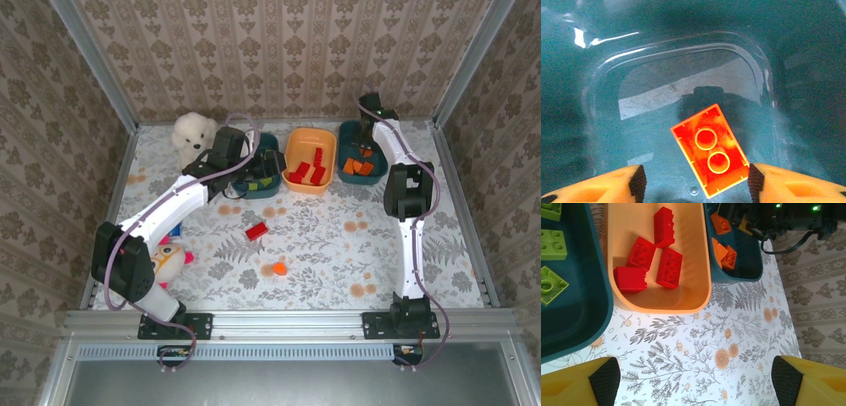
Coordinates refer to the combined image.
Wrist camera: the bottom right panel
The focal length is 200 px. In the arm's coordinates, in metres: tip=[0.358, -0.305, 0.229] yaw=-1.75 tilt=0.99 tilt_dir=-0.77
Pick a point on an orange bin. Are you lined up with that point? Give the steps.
Orange bin: at (695, 269)
Going straight down, the gripper lands at: (589, 361)
Offset right in the image ≈ 0.137 m
Offset up in the image ≈ 0.149 m
Image right, in the arm's axes = (cos(yaw), sin(yaw)) = (cos(-1.75), sin(-1.75)) = (-0.178, -0.984)
Image up, in the arm's axes = (-sin(yaw), cos(yaw)) = (0.984, -0.178)
Move = offset right × image right + offset up × image up = 0.137 × (-0.178, -0.984) + 0.149 × (0.984, -0.178) = (0.122, -0.161) m
New position = tip + move = (0.358, -0.305) + (0.122, -0.161) = (0.480, -0.466) m
Length of the move = √(0.122² + (-0.161)²) = 0.202 m
Lined up (within 0.02 m)? 0.202 ≥ 0.02, so no
